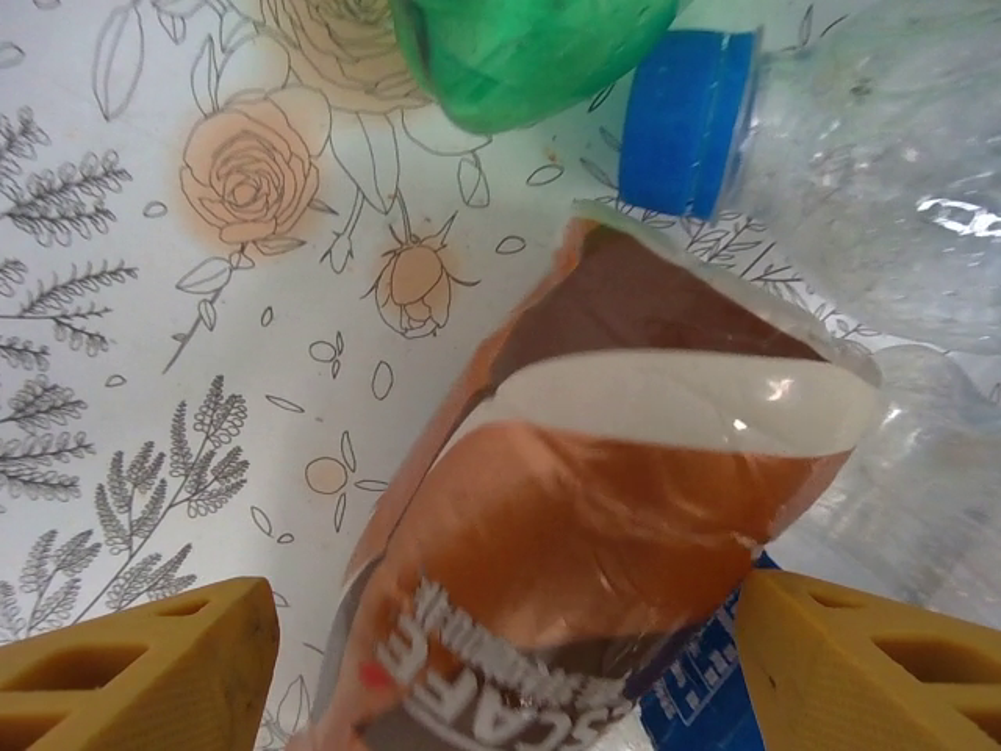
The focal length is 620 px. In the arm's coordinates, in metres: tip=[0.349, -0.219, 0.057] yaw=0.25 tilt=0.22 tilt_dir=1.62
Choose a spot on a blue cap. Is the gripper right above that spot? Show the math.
Blue cap: at (685, 118)
Where the gripper would land: (506, 605)
Gap right in the picture ≈ 0.031 m
Gap up in the picture ≈ 0.072 m
Picture right, in the arm's axes = (cos(yaw), sin(yaw)) = (cos(0.25), sin(0.25)) = (0.969, 0.247)
Picture up, in the arm's axes = (-sin(yaw), cos(yaw)) = (-0.247, 0.969)
Move = gap right * picture right + gap up * picture up = 0.031 * (0.969, 0.247) + 0.072 * (-0.247, 0.969) = (0.012, 0.077) m
New position = tip + move = (0.349, -0.219) + (0.012, 0.077) = (0.361, -0.142) m
Length of the move = sqrt(0.012^2 + 0.077^2) = 0.078 m
Lined up (within 0.02 m)? 0.078 >= 0.02, so no
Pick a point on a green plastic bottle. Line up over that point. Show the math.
Green plastic bottle: at (532, 47)
Where the gripper would land: (506, 605)
Gap right in the picture ≈ 0.006 m
Gap up in the picture ≈ 0.079 m
Picture right, in the arm's axes = (cos(yaw), sin(yaw)) = (cos(0.25), sin(0.25)) = (0.969, 0.247)
Picture up, in the arm's axes = (-sin(yaw), cos(yaw)) = (-0.247, 0.969)
Move = gap right * picture right + gap up * picture up = 0.006 * (0.969, 0.247) + 0.079 * (-0.247, 0.969) = (-0.014, 0.078) m
New position = tip + move = (0.349, -0.219) + (-0.014, 0.078) = (0.335, -0.141) m
Length of the move = sqrt((-0.014)^2 + 0.078^2) = 0.079 m
Lined up already (within 0.02 m)? 0.079 >= 0.02, so no
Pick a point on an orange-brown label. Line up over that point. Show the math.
Orange-brown label: at (595, 517)
Where the gripper would land: (506, 605)
Gap right in the picture ≈ 0.011 m
Gap up in the picture ≈ 0.021 m
Picture right, in the arm's axes = (cos(yaw), sin(yaw)) = (cos(0.25), sin(0.25)) = (0.969, 0.247)
Picture up, in the arm's axes = (-sin(yaw), cos(yaw)) = (-0.247, 0.969)
Move = gap right * picture right + gap up * picture up = 0.011 * (0.969, 0.247) + 0.021 * (-0.247, 0.969) = (0.005, 0.023) m
New position = tip + move = (0.349, -0.219) + (0.005, 0.023) = (0.354, -0.196) m
Length of the move = sqrt(0.005^2 + 0.023^2) = 0.024 m
Lined up already (within 0.02 m)? 0.024 >= 0.02, so no
